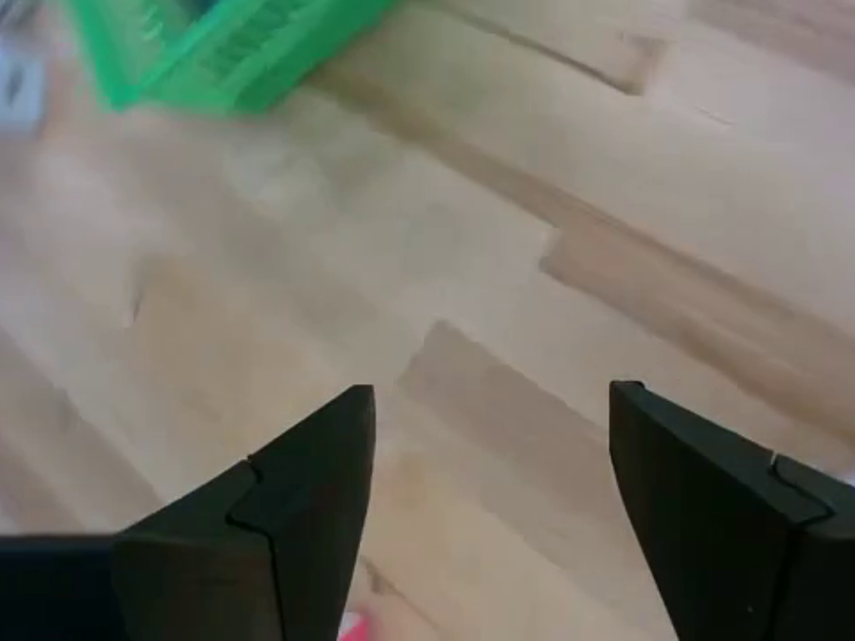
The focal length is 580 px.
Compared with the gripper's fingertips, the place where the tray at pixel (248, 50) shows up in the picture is higher.
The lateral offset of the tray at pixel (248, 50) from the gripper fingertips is 72 mm to the left.
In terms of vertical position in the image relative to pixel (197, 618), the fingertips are further up.
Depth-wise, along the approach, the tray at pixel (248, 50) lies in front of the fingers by 96 mm.
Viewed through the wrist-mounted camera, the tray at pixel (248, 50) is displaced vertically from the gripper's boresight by 69 mm up.
